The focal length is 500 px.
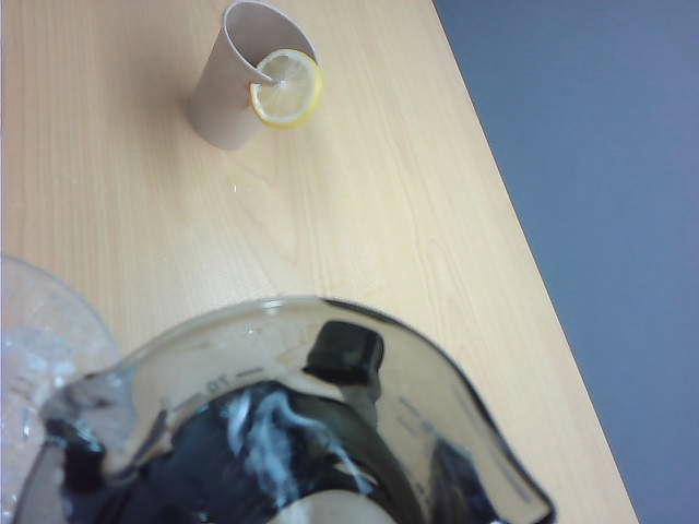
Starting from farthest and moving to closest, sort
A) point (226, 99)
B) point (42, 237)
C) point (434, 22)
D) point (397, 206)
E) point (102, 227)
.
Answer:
point (434, 22), point (397, 206), point (226, 99), point (102, 227), point (42, 237)

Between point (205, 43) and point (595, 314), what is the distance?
0.512m

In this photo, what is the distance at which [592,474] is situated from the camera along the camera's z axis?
0.531 meters

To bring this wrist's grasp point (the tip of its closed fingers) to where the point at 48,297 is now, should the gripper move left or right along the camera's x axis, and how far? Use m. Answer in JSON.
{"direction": "left", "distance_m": 0.165}

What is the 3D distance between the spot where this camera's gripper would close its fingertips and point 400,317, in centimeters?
36.0

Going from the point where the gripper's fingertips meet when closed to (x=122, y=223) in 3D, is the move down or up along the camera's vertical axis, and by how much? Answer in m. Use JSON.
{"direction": "up", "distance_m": 0.062}

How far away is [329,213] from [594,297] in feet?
1.148

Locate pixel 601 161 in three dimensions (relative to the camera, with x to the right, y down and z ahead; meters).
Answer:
(0.290, -0.117, 0.590)

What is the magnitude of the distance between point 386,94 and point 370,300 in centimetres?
28.3

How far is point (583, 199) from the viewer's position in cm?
60.4

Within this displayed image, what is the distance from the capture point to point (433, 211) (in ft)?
1.816

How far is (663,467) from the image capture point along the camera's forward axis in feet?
1.741

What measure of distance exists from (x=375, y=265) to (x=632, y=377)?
332mm

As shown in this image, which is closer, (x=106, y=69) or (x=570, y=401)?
(x=106, y=69)

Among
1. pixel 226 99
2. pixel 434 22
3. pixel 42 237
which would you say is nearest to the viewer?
pixel 42 237

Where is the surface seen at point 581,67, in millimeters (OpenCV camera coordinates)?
(276, -236, 609)

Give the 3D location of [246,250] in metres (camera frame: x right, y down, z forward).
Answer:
(-0.084, -0.007, 0.378)

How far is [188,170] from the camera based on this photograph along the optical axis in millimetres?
377

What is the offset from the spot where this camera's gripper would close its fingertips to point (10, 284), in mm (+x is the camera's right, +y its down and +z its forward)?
(-181, -24, 178)

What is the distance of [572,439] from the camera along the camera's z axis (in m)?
0.535

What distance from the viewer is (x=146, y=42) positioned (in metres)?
0.404

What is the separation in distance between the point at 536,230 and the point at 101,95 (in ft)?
1.699

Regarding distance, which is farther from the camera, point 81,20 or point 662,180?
point 662,180

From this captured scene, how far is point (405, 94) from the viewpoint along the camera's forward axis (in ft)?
2.043

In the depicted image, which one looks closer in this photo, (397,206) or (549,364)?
(397,206)

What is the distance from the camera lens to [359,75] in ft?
1.890

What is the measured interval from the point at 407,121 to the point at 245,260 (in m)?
0.316
